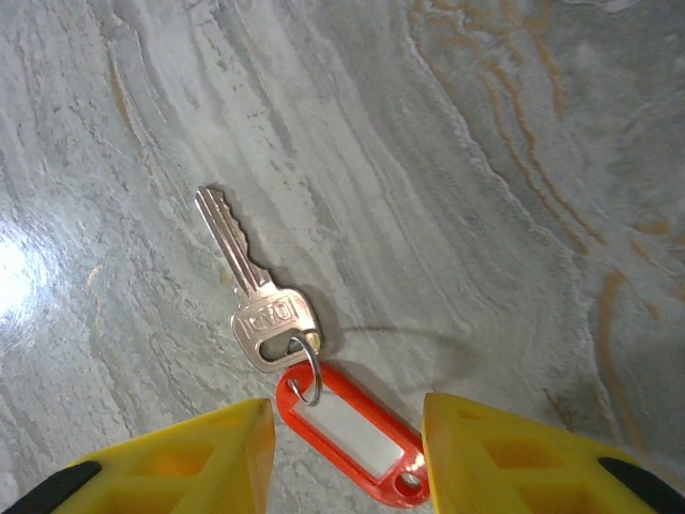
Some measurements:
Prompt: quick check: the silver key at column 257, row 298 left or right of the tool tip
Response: Left, no doubt.

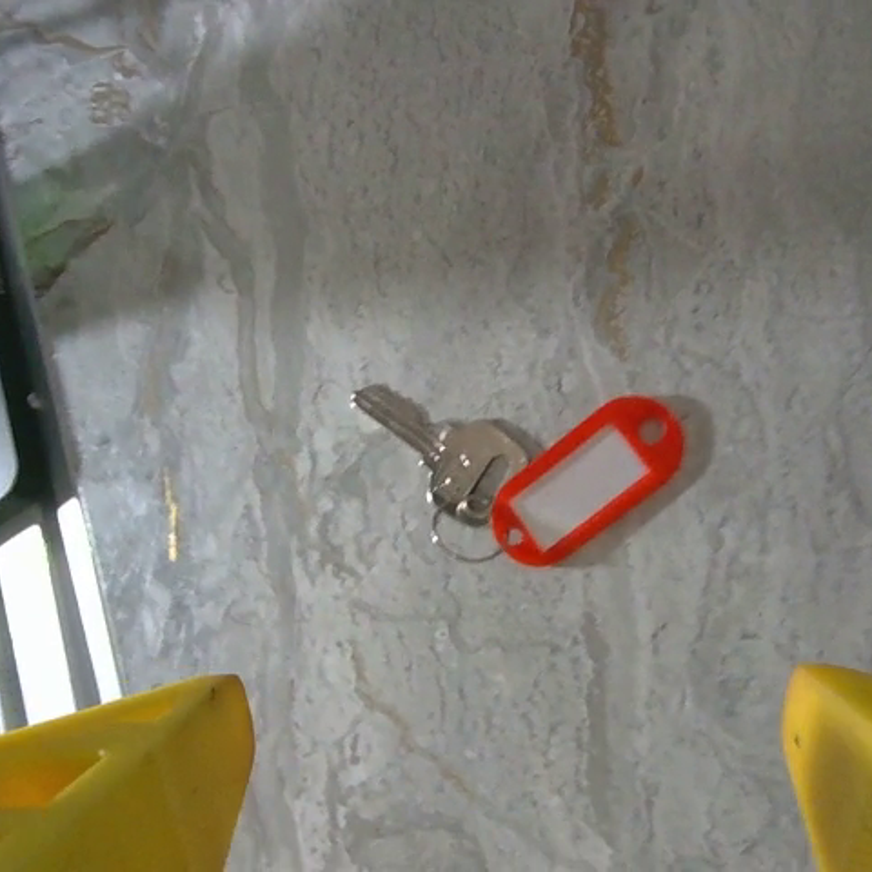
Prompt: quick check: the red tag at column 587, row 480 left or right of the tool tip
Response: Right, no doubt.

